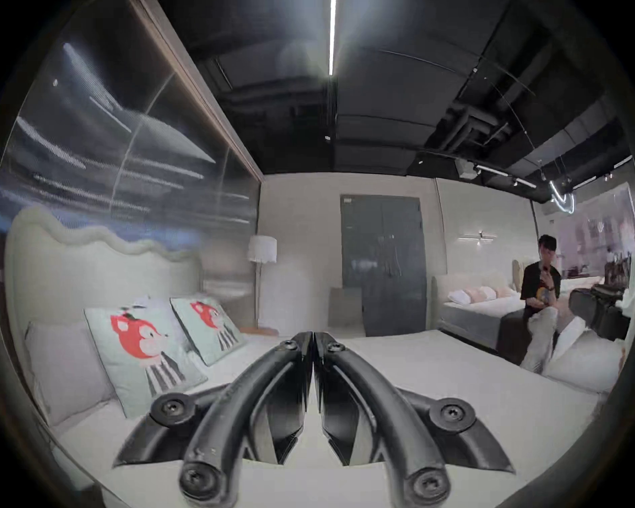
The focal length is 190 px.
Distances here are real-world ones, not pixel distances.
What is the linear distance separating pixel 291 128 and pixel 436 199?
3.03m

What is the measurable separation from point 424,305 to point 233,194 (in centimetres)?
332.4

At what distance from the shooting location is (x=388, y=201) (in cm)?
303.4

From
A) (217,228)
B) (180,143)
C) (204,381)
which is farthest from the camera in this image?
(217,228)

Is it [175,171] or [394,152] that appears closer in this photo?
[175,171]

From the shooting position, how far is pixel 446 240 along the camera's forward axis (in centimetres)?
288.1

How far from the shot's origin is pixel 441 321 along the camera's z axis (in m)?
2.45

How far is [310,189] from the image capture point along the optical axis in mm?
3119

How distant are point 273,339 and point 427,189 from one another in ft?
11.29

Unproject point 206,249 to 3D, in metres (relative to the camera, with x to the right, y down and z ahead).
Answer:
(-1.056, -0.046, 1.621)

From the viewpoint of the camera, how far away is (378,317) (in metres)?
2.82

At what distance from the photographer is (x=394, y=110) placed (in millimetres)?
1660

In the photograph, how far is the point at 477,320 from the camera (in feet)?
5.38

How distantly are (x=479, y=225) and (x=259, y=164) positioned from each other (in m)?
4.46

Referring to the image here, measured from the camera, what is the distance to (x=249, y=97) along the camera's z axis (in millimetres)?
2087

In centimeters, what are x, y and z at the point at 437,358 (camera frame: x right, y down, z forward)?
(63.6, 55.9, 78.7)

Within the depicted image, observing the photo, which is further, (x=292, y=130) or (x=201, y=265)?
(x=292, y=130)

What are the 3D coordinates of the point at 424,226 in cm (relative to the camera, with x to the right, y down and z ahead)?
(185.0, -47.3, 295.0)

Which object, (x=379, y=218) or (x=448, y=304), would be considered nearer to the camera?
(x=448, y=304)

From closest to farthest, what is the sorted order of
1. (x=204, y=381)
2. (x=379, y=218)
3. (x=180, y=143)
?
(x=204, y=381), (x=180, y=143), (x=379, y=218)

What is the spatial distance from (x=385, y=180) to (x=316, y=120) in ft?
5.46

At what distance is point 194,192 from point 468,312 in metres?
3.29

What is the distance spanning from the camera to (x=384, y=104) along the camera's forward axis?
5.223 feet
